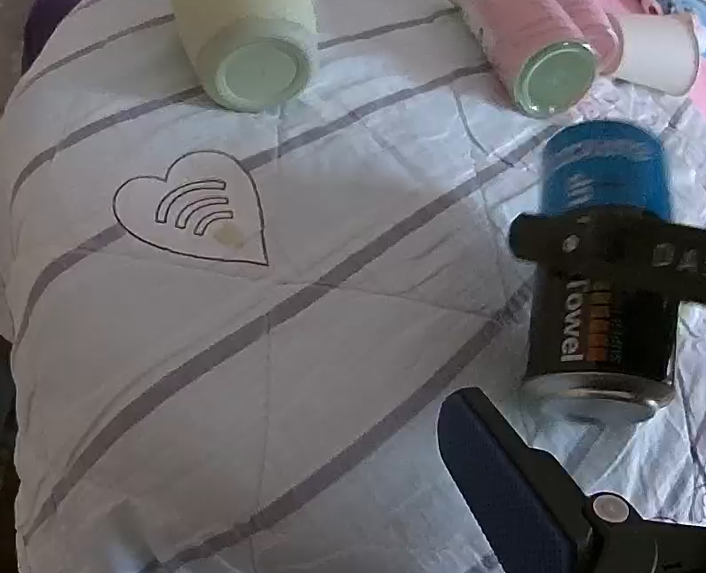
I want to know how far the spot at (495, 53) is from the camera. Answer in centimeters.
33.4

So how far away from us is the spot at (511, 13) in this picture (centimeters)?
32.0

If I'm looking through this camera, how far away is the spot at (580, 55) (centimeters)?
30.8

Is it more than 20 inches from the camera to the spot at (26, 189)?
no

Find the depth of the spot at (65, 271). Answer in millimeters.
200

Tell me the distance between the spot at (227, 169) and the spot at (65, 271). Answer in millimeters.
88

